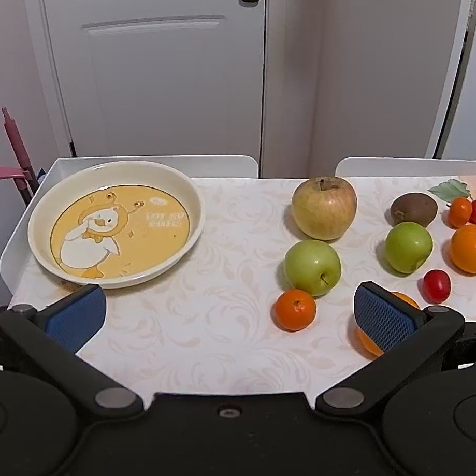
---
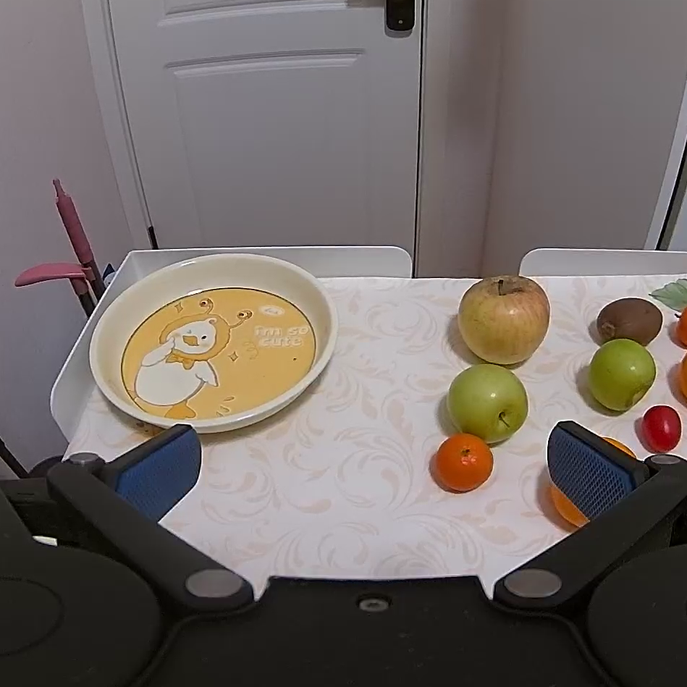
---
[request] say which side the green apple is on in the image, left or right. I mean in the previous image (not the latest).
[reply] Right
